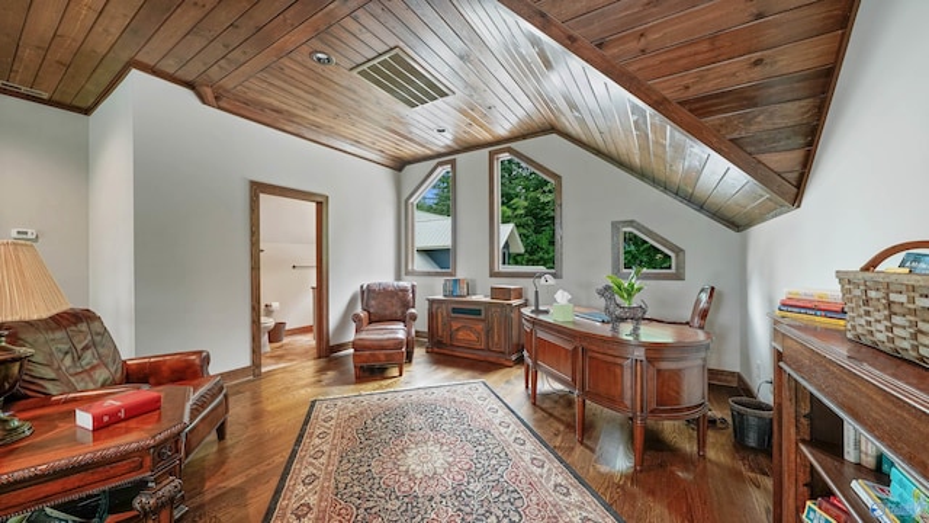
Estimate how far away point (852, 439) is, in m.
1.025
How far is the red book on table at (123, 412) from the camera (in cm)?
121.4
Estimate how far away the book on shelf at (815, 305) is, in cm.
123.1
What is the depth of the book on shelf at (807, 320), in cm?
120.7
